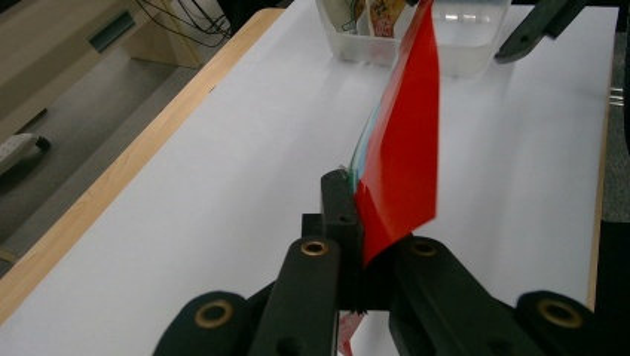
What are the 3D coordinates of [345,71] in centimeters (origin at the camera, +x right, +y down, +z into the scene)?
(4.3, -15.3, 46.3)

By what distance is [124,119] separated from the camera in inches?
62.03

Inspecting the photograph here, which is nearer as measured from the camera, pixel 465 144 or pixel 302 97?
pixel 465 144

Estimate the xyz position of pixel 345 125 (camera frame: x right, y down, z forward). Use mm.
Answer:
(37, -66, 403)

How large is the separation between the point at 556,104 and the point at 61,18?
149.9 cm

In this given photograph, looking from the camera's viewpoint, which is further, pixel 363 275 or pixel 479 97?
pixel 479 97

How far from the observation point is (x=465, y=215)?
30.0cm

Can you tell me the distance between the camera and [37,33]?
1100mm

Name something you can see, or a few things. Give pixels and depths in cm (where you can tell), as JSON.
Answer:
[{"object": "clear tub", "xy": [459, 51]}, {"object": "packet", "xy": [401, 149], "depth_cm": 7.7}]

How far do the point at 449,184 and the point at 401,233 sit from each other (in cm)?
27.8

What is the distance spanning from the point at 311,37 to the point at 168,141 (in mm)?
280

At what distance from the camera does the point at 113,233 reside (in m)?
0.385

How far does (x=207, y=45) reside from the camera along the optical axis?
1.739 metres

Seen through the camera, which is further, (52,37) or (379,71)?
(52,37)

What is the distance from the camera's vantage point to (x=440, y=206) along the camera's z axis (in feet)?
1.018

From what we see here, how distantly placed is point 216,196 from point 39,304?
0.221 metres

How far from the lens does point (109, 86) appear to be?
5.829 feet

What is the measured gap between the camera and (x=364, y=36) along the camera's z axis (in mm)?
428
